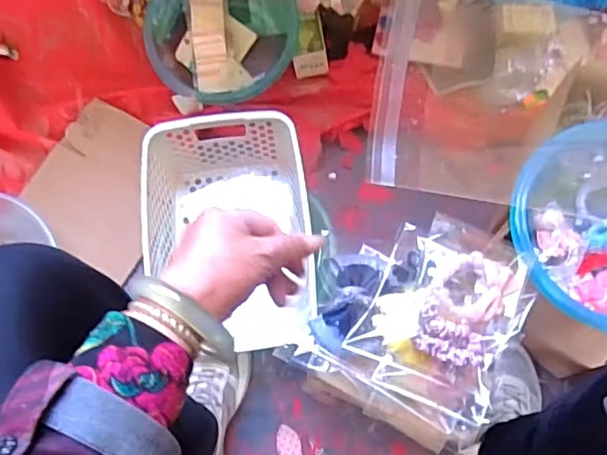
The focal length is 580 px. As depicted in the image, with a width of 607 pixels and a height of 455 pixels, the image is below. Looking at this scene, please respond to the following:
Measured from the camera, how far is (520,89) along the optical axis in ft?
3.127

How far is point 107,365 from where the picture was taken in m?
0.316

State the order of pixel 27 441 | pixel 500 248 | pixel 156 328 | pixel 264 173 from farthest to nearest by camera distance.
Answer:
pixel 264 173 > pixel 500 248 > pixel 156 328 > pixel 27 441

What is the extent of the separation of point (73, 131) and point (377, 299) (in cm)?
57.9

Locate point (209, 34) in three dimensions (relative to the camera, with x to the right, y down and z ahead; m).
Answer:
(-0.143, -0.286, 0.950)

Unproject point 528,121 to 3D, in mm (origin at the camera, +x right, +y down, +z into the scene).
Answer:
(347, -156, 927)

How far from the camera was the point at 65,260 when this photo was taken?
412 mm

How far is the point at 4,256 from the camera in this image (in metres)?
0.383

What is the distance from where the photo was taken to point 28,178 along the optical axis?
2.941ft

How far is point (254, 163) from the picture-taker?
833 mm

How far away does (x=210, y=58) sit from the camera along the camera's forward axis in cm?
94.3

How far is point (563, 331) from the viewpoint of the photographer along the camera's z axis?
69.5cm

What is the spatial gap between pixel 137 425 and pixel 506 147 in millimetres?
761

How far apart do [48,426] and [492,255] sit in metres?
0.524

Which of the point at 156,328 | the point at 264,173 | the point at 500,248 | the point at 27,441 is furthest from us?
the point at 264,173

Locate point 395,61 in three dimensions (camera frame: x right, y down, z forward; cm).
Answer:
(4.8, -8.4, 32.1)

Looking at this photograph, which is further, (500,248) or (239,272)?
(500,248)

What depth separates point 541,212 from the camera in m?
0.650

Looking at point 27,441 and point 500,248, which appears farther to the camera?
point 500,248

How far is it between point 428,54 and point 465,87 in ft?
0.263

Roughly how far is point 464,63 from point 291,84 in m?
0.274

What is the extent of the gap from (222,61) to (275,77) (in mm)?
83

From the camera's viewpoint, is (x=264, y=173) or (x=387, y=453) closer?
(x=387, y=453)
